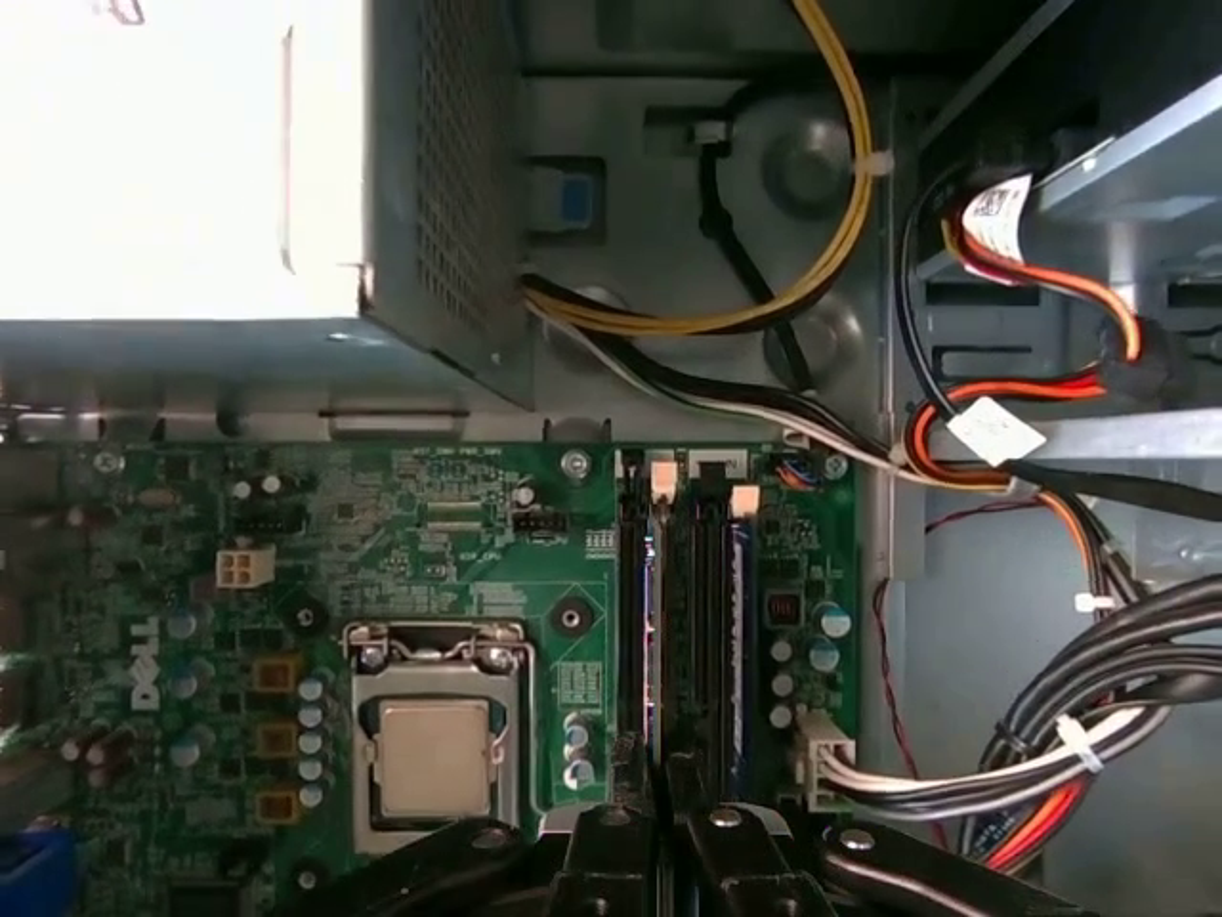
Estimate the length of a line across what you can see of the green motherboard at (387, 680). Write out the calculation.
True size ~ 22.6 cm
Endpoints: (52, 680), (856, 680)
Size in pixels = 856 - 52 = 804 px
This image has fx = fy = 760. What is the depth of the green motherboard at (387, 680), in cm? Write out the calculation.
Distance from the camera = focal length * true size / size in pixels = 760 * 22.6 / 804 = 21.4 cm
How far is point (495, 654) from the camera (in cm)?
21.0
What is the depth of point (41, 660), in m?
0.21
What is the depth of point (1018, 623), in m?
0.23
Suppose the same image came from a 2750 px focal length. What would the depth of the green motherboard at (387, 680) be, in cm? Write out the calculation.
Distance from the camera = focal length * true size / size in pixels = 2750 * 22.6 / 804 = 77.3 cm
